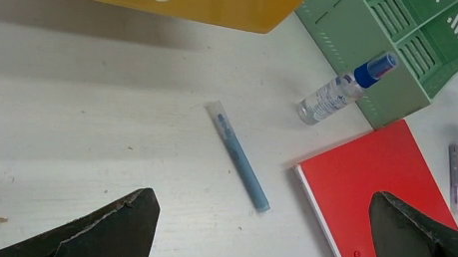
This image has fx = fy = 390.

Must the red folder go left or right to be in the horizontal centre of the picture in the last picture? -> left
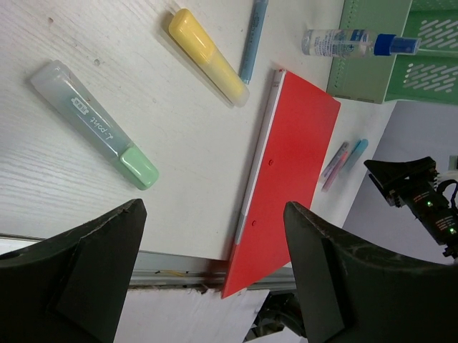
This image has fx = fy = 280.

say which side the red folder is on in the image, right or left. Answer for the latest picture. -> right
